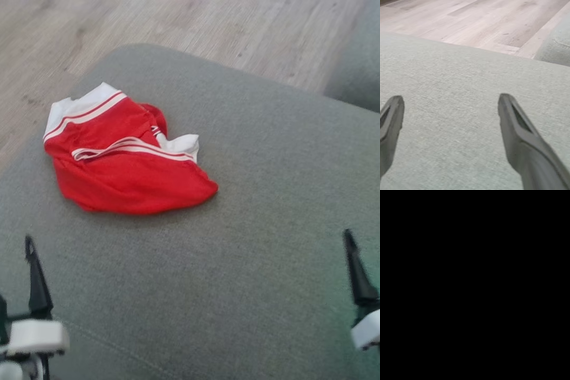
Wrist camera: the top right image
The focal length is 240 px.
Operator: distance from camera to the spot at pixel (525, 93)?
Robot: 0.276 m
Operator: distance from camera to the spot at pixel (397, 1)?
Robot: 2.227 m
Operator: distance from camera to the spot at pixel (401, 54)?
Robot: 0.387 m
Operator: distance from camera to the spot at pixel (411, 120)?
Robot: 0.241 m
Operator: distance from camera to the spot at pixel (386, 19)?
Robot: 1.783 m
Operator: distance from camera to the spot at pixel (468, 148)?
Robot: 0.209 m
